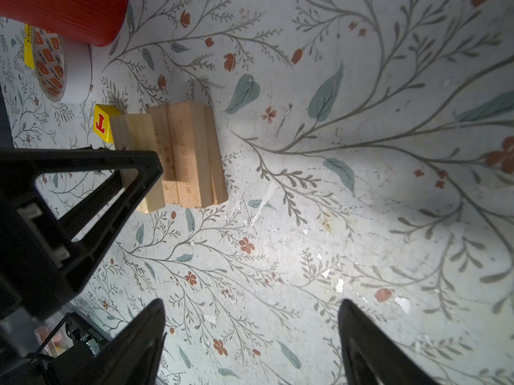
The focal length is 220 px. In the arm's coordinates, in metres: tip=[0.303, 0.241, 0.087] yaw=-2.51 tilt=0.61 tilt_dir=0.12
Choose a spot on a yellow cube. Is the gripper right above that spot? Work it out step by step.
Yellow cube: pixel (103, 110)
Going straight down, the gripper lands at: (303, 243)
Offset right in the image ≈ -0.210 m
Offset up in the image ≈ 0.101 m
Image right, in the arm's axes = (cos(yaw), sin(yaw)) = (cos(-2.51), sin(-2.51)) = (-0.807, -0.590)
Image up, in the arm's axes = (-sin(yaw), cos(yaw)) = (0.590, -0.807)
Move = offset right * image right + offset up * image up = -0.210 * (-0.807, -0.590) + 0.101 * (0.590, -0.807) = (0.229, 0.042) m
Goal = tip + move = (0.303, 0.241) + (0.229, 0.042) = (0.532, 0.283) m
Distance to move = sqrt(0.229^2 + 0.042^2) = 0.233 m
Lined up (within 0.02 m)? 0.233 >= 0.02, so no
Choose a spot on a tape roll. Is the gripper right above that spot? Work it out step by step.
Tape roll: pixel (54, 72)
Going straight down, the gripper lands at: (303, 243)
Offset right in the image ≈ -0.340 m
Offset up in the image ≈ 0.155 m
Image right, in the arm's axes = (cos(yaw), sin(yaw)) = (cos(-2.51), sin(-2.51)) = (-0.807, -0.590)
Image up, in the arm's axes = (-sin(yaw), cos(yaw)) = (0.590, -0.807)
Move = offset right * image right + offset up * image up = -0.340 * (-0.807, -0.590) + 0.155 * (0.590, -0.807) = (0.366, 0.076) m
Goal = tip + move = (0.303, 0.241) + (0.366, 0.076) = (0.669, 0.317) m
Distance to move = sqrt(0.366^2 + 0.076^2) = 0.374 m
Lined up (within 0.02 m)? 0.374 >= 0.02, so no
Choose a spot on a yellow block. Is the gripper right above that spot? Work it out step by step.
Yellow block: pixel (28, 59)
Going straight down, the gripper lands at: (303, 243)
Offset right in the image ≈ -0.363 m
Offset up in the image ≈ 0.170 m
Image right, in the arm's axes = (cos(yaw), sin(yaw)) = (cos(-2.51), sin(-2.51)) = (-0.807, -0.590)
Image up, in the arm's axes = (-sin(yaw), cos(yaw)) = (0.590, -0.807)
Move = offset right * image right + offset up * image up = -0.363 * (-0.807, -0.590) + 0.170 * (0.590, -0.807) = (0.393, 0.077) m
Goal = tip + move = (0.303, 0.241) + (0.393, 0.077) = (0.696, 0.318) m
Distance to move = sqrt(0.393^2 + 0.077^2) = 0.400 m
Lined up (within 0.02 m)? 0.400 >= 0.02, so no
